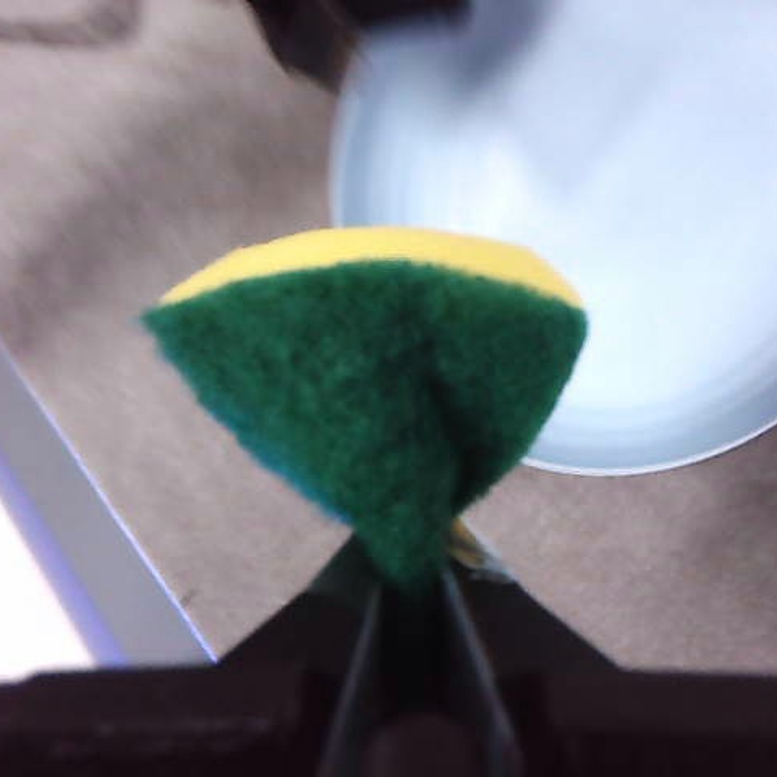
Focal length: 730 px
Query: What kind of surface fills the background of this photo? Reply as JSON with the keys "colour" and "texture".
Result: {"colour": "beige-brown", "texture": "carpet-like"}
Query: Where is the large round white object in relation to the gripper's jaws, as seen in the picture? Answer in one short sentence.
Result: It is above and to the right of the jaws.
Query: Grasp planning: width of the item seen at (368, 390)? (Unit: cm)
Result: About 4.6 centimetres
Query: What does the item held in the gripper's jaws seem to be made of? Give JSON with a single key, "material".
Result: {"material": "soft sponge foam with a rough scouring layer"}
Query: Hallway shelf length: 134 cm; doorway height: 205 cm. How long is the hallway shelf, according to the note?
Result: 134 cm
